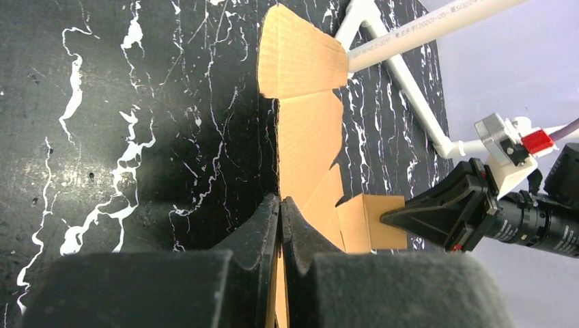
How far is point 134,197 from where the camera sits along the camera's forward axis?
0.719ft

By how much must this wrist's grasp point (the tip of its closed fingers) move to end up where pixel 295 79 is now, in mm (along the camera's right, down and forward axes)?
(10, -71, 32)

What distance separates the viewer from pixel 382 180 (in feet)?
1.536

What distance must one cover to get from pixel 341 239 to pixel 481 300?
341 millimetres

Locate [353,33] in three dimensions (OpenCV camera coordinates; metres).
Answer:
(0.101, -0.195, 0.428)

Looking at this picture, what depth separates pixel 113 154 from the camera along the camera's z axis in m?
0.214

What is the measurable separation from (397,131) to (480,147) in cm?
19.8

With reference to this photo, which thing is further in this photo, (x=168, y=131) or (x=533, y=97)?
(x=533, y=97)

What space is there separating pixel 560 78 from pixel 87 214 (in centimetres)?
84.6

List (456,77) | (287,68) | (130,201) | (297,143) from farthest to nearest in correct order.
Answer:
1. (456,77)
2. (130,201)
3. (297,143)
4. (287,68)

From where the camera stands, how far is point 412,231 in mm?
374

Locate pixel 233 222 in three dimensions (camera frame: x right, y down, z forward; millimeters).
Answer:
(-46, 51, 274)

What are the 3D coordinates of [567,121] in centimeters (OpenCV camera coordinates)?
(57.5, -9.2, 59.1)

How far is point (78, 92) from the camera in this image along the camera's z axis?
20.5 cm

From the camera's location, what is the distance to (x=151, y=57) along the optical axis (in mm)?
244

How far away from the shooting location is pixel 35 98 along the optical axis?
0.616 ft

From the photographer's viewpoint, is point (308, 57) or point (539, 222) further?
point (539, 222)

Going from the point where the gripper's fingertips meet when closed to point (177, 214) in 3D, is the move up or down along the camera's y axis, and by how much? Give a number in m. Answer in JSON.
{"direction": "down", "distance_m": 0.021}

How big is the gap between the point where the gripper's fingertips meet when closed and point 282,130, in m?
0.043

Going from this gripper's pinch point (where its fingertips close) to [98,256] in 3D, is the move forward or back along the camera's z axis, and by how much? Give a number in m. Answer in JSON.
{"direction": "back", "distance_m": 0.116}

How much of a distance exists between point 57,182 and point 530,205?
0.428 metres

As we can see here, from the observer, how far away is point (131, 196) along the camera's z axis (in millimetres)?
218

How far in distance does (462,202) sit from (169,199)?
0.980 feet

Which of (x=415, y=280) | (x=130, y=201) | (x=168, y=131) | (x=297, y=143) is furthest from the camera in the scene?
(x=168, y=131)

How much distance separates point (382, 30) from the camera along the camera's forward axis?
49.4cm

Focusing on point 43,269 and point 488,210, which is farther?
point 488,210

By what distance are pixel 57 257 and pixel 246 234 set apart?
0.163 m
